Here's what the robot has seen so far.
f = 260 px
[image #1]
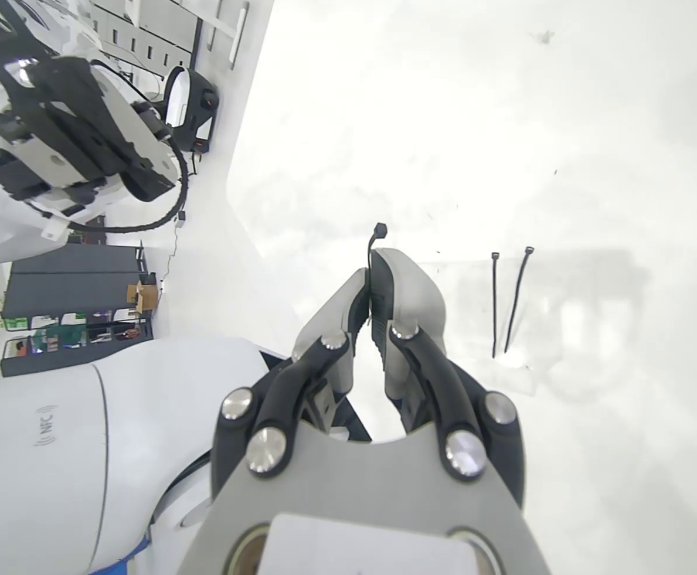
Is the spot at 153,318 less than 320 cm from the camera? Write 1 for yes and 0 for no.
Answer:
0
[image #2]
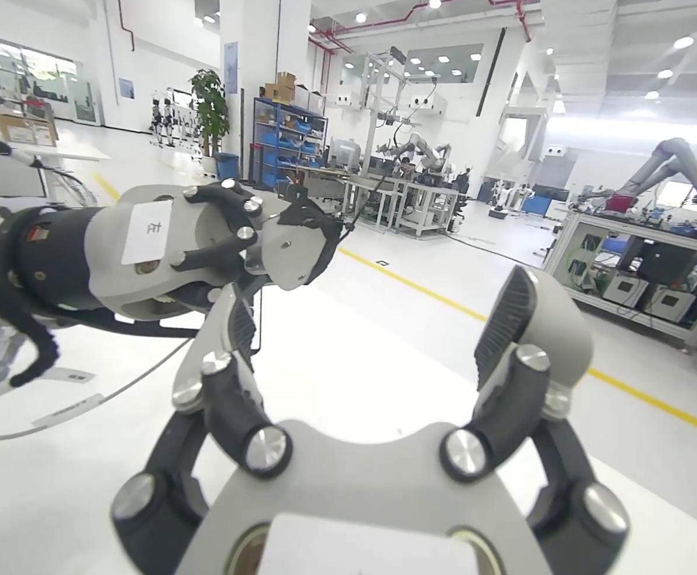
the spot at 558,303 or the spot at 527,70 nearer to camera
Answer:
The spot at 558,303
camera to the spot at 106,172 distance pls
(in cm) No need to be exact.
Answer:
350 cm
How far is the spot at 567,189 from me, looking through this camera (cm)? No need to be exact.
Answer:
482 cm
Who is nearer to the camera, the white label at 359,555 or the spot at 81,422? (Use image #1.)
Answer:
The white label at 359,555
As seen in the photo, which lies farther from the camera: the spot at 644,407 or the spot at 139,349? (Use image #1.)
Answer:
The spot at 139,349
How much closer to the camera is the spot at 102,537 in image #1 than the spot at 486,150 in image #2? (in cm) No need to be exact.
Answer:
496 cm
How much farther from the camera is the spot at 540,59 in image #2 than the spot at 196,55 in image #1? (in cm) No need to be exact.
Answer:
197 cm
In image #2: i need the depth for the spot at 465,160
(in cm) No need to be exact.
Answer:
551 cm
